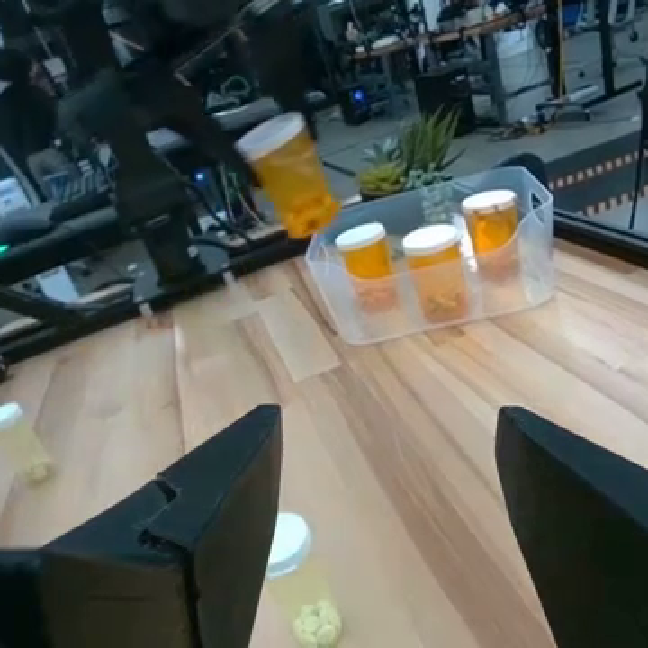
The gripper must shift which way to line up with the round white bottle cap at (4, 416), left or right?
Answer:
To reach the round white bottle cap at (4, 416), the hand has to go left.
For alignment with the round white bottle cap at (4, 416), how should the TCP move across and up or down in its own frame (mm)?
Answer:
To line the gripper up with the round white bottle cap at (4, 416) in its own frame, it should move 256 millimeters left and 153 millimeters down.
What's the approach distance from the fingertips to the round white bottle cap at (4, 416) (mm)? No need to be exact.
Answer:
Counting only the direction the gripper points, the round white bottle cap at (4, 416) is ahead of the jaw tips by 273 millimeters.
